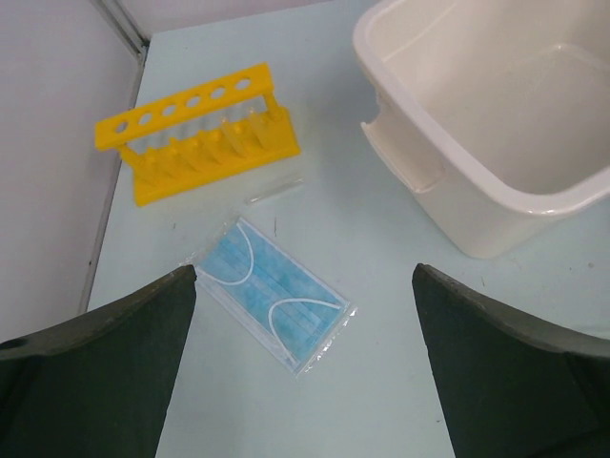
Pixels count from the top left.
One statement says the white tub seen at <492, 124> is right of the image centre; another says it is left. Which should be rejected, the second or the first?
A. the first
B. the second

B. the second

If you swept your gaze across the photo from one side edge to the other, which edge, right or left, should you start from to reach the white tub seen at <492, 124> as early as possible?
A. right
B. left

A. right

